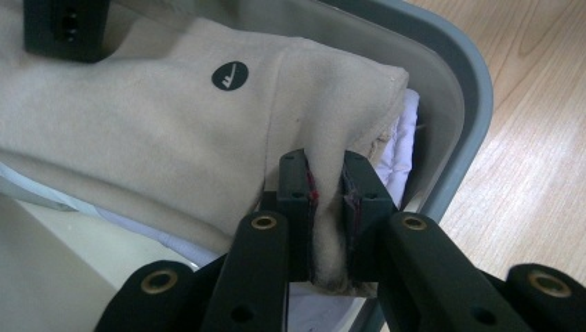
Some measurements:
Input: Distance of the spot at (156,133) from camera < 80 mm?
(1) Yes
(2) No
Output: 2
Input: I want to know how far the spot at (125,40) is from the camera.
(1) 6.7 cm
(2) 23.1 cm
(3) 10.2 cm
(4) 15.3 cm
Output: 4
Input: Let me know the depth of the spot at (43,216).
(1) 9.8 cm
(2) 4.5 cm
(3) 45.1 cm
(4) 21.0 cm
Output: 4
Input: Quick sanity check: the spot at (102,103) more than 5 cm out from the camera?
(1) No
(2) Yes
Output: 2
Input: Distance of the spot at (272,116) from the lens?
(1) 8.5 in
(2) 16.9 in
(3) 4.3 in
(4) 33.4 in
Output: 3
